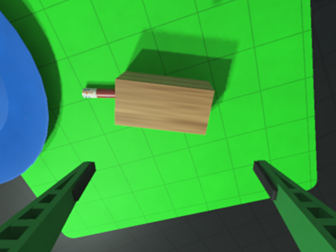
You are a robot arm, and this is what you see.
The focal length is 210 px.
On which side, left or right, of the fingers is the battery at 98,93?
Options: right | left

left

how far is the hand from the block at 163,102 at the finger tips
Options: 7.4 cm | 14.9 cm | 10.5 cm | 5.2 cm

10.5 cm

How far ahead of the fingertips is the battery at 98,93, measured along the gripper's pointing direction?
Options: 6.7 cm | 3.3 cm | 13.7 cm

13.7 cm

